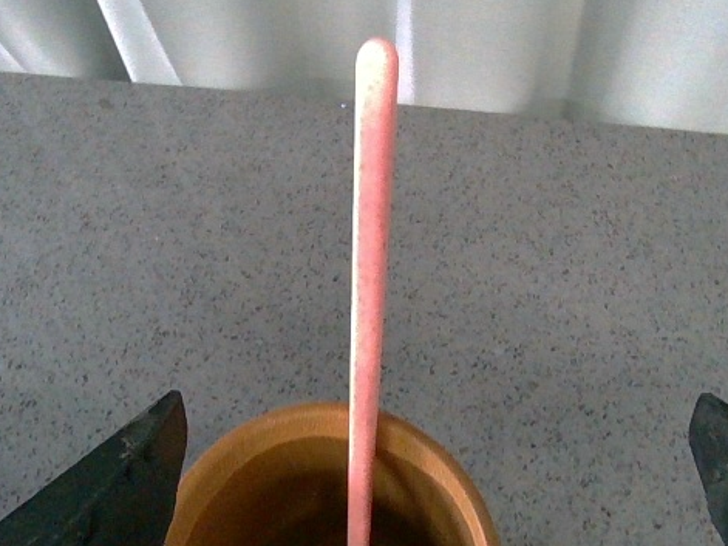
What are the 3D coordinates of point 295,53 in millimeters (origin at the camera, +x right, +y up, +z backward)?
(-48, 156, -438)

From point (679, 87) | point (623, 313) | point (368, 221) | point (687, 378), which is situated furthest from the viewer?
point (679, 87)

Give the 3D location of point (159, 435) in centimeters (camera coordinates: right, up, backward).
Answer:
(-3.0, -2.4, -9.0)

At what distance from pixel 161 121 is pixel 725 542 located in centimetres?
41.3

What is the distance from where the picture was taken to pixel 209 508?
0.493 feet

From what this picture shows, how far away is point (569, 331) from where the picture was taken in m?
0.30

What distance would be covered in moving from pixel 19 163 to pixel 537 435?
1.212 feet

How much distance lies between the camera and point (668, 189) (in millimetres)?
352

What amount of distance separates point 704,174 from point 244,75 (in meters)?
0.31

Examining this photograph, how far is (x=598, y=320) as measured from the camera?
1.007 ft

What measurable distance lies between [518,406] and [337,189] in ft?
0.55

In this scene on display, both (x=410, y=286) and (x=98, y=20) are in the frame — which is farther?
(x=98, y=20)

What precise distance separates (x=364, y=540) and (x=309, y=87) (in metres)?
0.37

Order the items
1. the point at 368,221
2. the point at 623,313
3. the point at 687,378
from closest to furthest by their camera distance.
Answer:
the point at 368,221 → the point at 687,378 → the point at 623,313

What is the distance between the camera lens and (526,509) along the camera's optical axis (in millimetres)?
258

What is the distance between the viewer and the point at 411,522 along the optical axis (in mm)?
200

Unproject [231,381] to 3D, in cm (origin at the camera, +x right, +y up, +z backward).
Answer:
(-6.5, -5.3, -30.5)

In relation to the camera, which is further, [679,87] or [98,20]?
[98,20]

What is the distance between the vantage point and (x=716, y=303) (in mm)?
307

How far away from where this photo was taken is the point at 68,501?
2.91 inches

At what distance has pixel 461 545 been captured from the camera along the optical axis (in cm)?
15.3

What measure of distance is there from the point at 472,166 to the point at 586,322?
12.2cm

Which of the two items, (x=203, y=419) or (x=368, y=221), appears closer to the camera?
(x=368, y=221)
